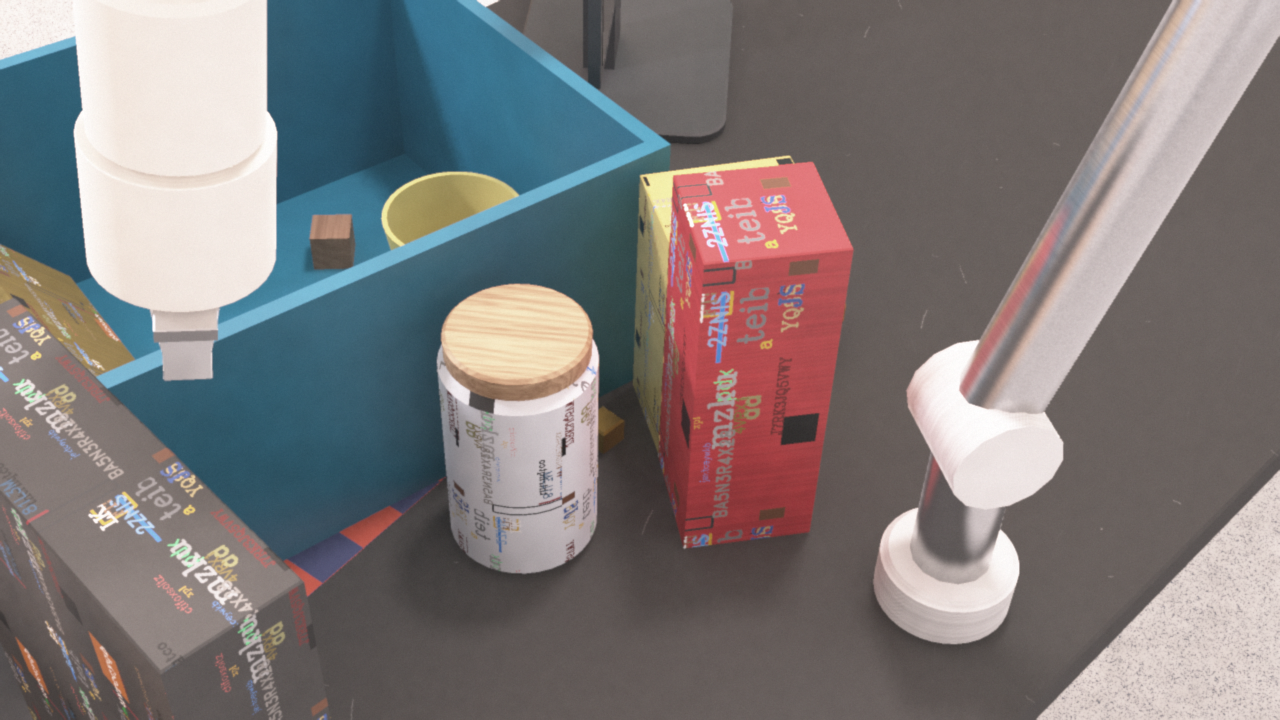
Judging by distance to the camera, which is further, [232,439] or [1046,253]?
[232,439]

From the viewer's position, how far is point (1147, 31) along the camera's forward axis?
1294 mm

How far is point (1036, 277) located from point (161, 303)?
1.238 feet

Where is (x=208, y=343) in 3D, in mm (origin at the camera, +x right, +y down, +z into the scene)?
(-163, -6, 578)

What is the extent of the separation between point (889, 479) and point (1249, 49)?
371mm

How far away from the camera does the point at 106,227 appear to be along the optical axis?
0.53m

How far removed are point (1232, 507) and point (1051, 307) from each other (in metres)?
0.30

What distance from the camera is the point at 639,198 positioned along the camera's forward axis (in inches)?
33.82

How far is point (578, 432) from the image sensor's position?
2.575ft

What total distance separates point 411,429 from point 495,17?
274mm

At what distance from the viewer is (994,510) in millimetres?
768

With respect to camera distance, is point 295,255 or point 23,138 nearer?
point 23,138

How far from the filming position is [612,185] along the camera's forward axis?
2.773ft

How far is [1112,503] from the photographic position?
896 mm

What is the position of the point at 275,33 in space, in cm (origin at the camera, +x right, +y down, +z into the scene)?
(-23.8, -21.4, 100.0)

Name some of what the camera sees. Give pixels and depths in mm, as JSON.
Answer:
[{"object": "jar", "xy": [520, 426], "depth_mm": 761}, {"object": "block", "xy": [332, 241], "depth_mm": 1014}]

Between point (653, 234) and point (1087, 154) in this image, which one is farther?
point (653, 234)

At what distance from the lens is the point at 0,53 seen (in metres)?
2.52
